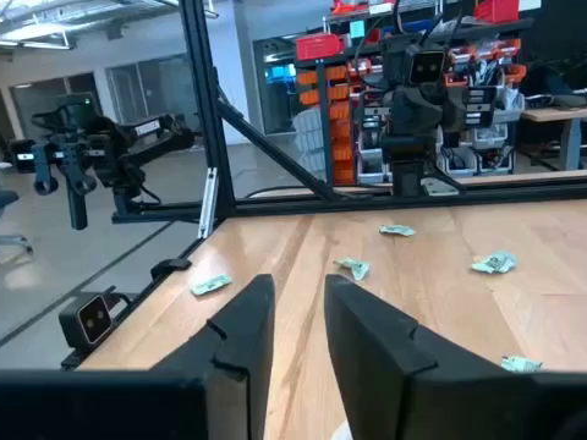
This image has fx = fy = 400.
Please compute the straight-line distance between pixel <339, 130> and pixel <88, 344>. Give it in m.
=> 2.41
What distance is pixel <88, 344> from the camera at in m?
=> 0.40
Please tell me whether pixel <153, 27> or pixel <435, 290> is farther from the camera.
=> pixel <153, 27>
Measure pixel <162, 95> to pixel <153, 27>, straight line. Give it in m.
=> 0.86
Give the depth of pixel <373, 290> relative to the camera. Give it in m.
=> 0.48
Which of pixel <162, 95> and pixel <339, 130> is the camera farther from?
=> pixel <162, 95>
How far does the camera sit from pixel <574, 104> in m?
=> 2.20
